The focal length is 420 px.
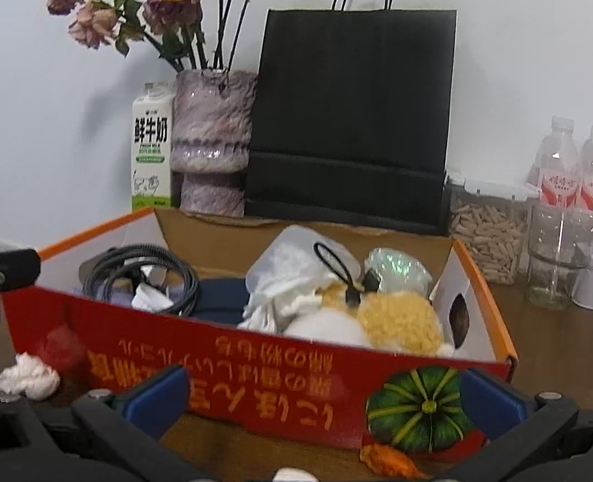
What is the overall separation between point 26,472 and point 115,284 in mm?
289

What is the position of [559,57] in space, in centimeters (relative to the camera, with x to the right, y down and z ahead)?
(36.5, -27.1, 46.2)

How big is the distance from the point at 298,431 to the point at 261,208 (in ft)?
1.246

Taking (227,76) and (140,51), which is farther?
(140,51)

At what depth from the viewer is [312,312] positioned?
25.7cm

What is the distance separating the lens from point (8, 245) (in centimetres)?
100.6

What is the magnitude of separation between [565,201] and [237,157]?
0.447m

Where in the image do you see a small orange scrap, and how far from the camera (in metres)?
[390,461], 0.186 metres

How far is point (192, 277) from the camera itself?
1.019ft

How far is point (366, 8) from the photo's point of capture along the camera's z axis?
0.548 meters

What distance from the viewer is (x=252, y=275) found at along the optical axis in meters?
0.315

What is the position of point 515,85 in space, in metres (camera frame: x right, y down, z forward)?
(0.304, -0.226, 0.500)

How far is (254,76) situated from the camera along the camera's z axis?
0.562m

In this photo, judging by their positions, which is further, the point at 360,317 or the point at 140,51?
the point at 140,51

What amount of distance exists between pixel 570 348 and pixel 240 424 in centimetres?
30.6

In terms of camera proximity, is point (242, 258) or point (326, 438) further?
point (242, 258)

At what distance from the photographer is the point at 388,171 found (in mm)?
486

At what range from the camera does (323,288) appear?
267mm
